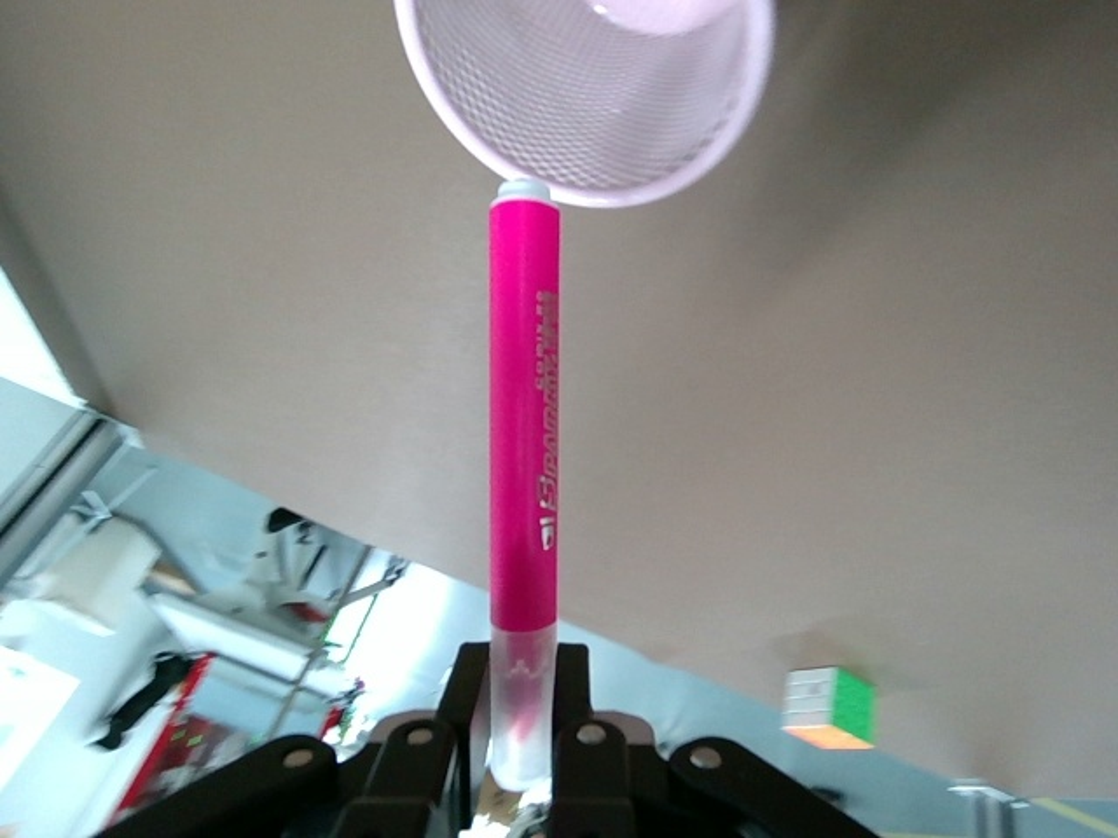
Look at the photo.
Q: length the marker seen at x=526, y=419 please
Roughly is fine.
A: about 125 mm
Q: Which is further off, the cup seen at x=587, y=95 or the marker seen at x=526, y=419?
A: the cup
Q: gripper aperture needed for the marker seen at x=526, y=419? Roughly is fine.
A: about 14 mm
